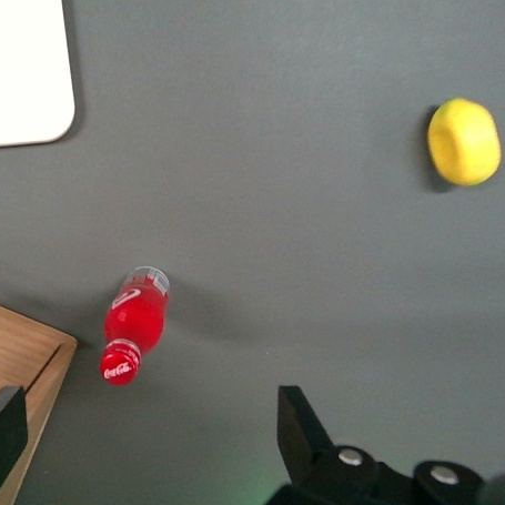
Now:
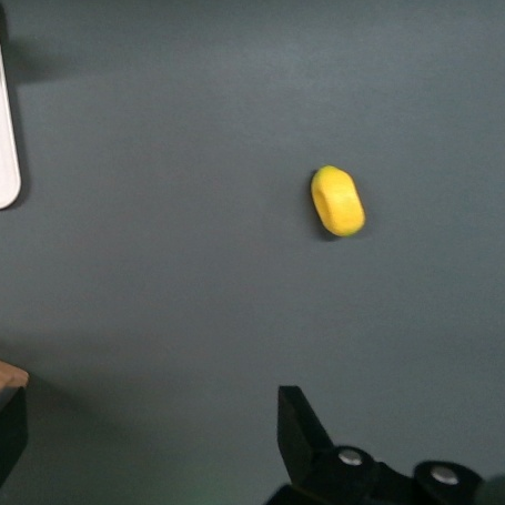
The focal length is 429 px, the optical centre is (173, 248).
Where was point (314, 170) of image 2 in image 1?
[437, 104]
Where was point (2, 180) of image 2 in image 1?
[54, 108]
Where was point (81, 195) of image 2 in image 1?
[148, 128]
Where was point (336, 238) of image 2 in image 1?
[454, 187]
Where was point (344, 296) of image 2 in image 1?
[451, 259]
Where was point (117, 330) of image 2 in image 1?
[182, 291]
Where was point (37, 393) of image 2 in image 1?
[85, 359]
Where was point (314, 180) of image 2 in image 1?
[437, 116]
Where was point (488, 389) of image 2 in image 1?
out of view
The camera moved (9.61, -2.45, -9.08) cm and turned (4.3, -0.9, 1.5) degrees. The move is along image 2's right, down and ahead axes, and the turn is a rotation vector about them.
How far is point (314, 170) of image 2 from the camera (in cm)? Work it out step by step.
In image 1: (437, 104)
Lens distortion: small
Without the rotation = (437, 104) rotated by (-4.3, 0.9, -1.5) degrees = (437, 131)
Parallax in x = 437 - 314 = 123 px
Pixels from centre = 437 - 173 = 264 px
Depth = (focal length * move right - pixels from centre * move ahead) / parallax = (429 * 9.61 - 264 * (-9.08)) / 123 = (4122.69 - (-2397.12)) / 123 = 6519.81 / 123 = 53.0 cm
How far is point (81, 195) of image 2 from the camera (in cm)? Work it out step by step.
In image 1: (148, 128)
Lens distortion: small
Without the rotation = (148, 128) rotated by (-4.3, 0.9, -1.5) degrees = (152, 163)
Parallax in x = 152 - 81 = 71 px
Pixels from centre = 152 - 173 = -21 px
Depth = (focal length * move right - pixels from centre * move ahead) / parallax = (429 * 9.61 - (-21) * (-9.08)) / 71 = (4122.69 - 190.68) / 71 = 3932.01 / 71 = 55.4 cm
